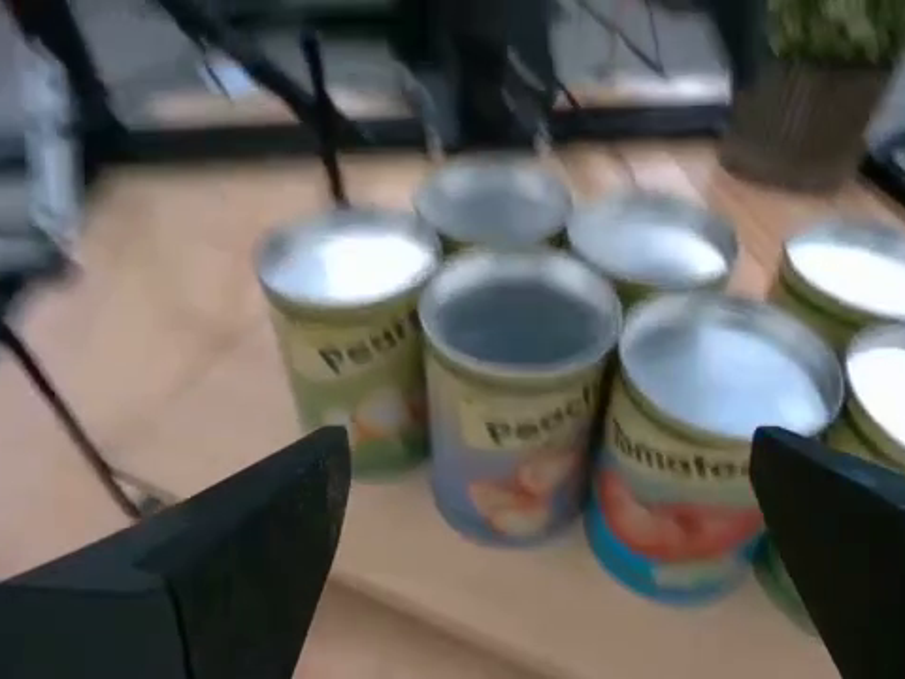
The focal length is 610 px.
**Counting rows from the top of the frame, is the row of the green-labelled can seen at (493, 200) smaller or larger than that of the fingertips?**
smaller

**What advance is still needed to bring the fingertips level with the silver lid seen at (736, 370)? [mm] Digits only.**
76

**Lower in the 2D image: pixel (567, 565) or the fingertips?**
pixel (567, 565)

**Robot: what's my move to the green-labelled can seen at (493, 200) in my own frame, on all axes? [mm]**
15 left, 21 up, 169 forward

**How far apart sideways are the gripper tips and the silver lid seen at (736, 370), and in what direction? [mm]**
61 right

